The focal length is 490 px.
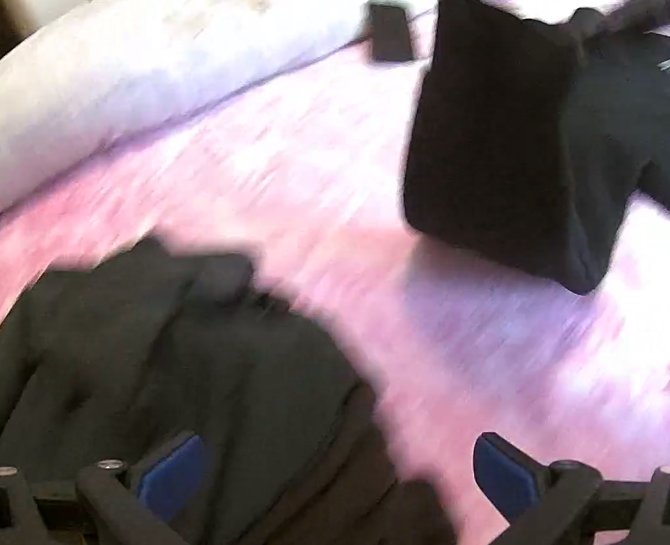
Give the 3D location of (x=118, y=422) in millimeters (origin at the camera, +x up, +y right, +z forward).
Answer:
(-71, -107, 212)

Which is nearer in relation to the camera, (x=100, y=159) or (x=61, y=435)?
(x=61, y=435)

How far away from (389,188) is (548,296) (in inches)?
7.83

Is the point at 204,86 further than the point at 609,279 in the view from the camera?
Yes

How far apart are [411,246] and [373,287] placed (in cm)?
5.6

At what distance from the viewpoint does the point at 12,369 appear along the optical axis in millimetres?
243

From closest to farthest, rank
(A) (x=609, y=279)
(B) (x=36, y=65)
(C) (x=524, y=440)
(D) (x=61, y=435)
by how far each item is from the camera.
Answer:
(D) (x=61, y=435)
(C) (x=524, y=440)
(A) (x=609, y=279)
(B) (x=36, y=65)

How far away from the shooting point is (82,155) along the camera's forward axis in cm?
58.1

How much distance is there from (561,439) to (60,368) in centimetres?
31.5

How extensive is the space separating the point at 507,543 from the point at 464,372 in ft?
0.91

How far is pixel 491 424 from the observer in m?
0.30

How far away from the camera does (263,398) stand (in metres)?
0.24

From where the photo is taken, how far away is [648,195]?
422 mm

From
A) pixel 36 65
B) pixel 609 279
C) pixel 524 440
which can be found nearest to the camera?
pixel 524 440

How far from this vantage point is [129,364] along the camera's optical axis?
0.731ft

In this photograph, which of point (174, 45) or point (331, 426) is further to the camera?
point (174, 45)

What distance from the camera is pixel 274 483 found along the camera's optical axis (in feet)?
0.73

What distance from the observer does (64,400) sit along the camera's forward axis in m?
0.23

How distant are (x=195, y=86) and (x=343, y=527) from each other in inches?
22.73

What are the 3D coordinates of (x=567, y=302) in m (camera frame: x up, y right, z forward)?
(-0.021, 0.186, 0.357)

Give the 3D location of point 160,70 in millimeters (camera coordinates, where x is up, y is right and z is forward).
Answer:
(271, -228, 574)

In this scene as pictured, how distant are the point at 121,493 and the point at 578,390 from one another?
0.32 meters

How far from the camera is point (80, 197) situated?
0.55 m
